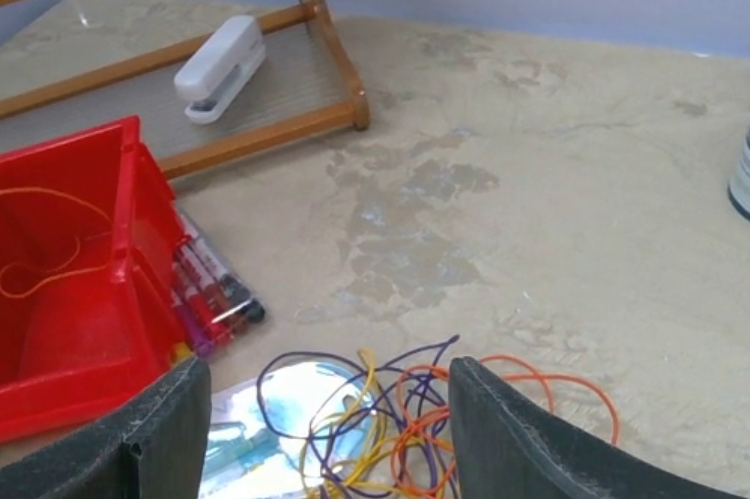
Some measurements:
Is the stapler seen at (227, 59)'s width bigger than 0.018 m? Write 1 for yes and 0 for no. 1
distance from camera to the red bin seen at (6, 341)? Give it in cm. approximately 39.7 cm
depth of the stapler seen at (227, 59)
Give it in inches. approximately 20.3 in
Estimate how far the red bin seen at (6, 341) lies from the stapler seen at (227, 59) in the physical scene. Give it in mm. approximately 272 mm
